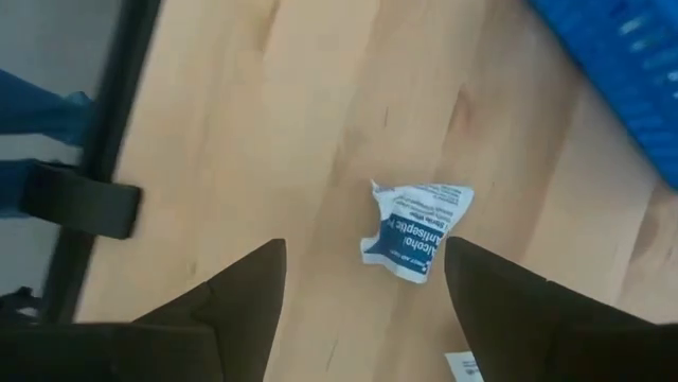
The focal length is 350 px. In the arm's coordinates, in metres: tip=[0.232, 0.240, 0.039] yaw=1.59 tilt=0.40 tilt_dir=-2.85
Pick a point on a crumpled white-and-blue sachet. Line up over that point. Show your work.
Crumpled white-and-blue sachet: at (412, 230)
Where the gripper would land: (372, 236)
Gap right in the image ≈ 0.017 m
Gap up in the image ≈ 0.003 m
Image right, in the arm's axes = (cos(yaw), sin(yaw)) = (cos(1.59), sin(1.59)) = (-0.019, 1.000)
Image up, in the arm's axes = (-sin(yaw), cos(yaw)) = (-1.000, -0.019)
Move = gap right * image right + gap up * image up = 0.017 * (-0.019, 1.000) + 0.003 * (-1.000, -0.019) = (-0.003, 0.017) m
Goal = tip + move = (0.232, 0.240) + (-0.003, 0.017) = (0.229, 0.257) m
Length of the move = sqrt((-0.003)^2 + 0.017^2) = 0.017 m
Lined up to begin with (within 0.02 m)? 0.017 < 0.02, so yes
